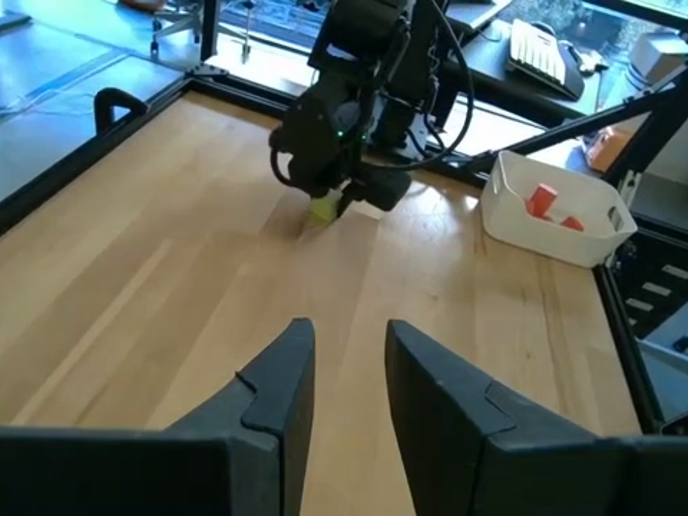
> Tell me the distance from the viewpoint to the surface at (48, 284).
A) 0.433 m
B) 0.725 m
A)
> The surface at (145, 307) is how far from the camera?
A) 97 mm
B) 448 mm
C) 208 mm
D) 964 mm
B)
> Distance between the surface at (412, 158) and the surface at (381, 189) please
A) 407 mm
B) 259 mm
B)
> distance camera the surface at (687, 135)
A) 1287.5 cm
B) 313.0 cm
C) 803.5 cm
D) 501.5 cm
B)
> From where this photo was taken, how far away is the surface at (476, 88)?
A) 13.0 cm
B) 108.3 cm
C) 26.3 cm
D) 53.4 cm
B)
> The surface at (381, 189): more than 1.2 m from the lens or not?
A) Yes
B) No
B)
